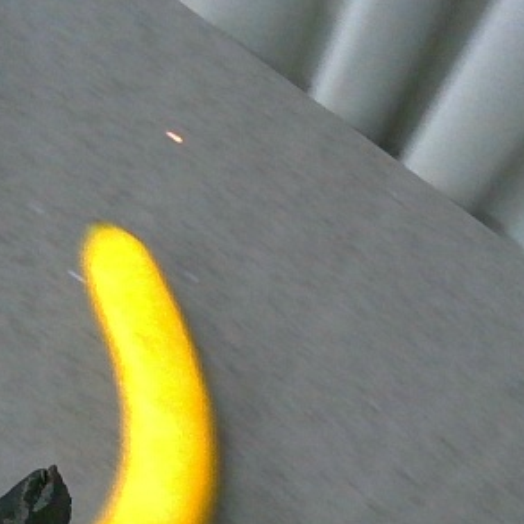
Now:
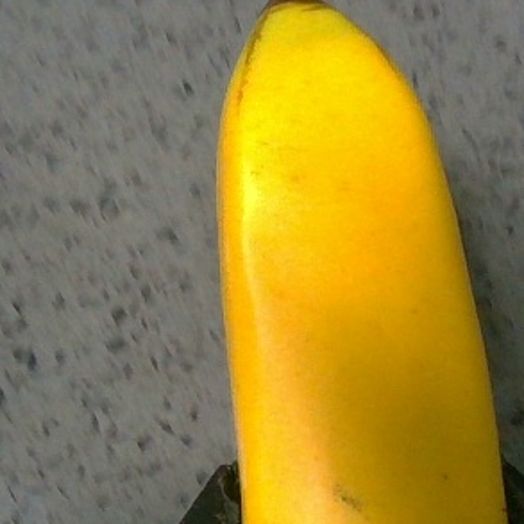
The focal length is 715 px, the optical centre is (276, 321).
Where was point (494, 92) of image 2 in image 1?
[179, 242]
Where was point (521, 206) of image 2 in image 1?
[185, 280]
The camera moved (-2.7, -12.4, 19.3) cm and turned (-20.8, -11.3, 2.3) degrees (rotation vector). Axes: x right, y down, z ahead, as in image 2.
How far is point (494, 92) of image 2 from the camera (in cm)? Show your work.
Match in image 1: (179, 242)
Lens distortion: small
With the camera's turn undone = (179, 242) rotated by (20.8, 11.3, -2.3) degrees = (310, -42)
Parallax in x = 310 - 494 = -184 px
Pixels from centre = 310 - 276 = 34 px
Depth = (focal length · move right - pixels from centre · move ahead) / parallax = (715 · (-2.7) - 34 · 19.3) / (-184) = (-1930.5 - 656.2) / (-184) = -2586.7 / (-184) = 14.1 cm
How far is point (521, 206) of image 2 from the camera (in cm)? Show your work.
Match in image 1: (185, 280)
Lens distortion: small
With the camera's turn undone = (185, 280) rotated by (20.8, 11.3, -2.3) degrees = (319, 3)
Parallax in y = 3 - 206 = -203 px
Pixels from centre = 3 - 321 = -318 px
Depth = (focal length · move down - pixels from centre · move ahead) / parallax = (715 · (-12.4) - (-318) · 19.3) / (-203) = (-8866 - (-6137.4)) / (-203) = -2728.6 / (-203) = 13.4 cm
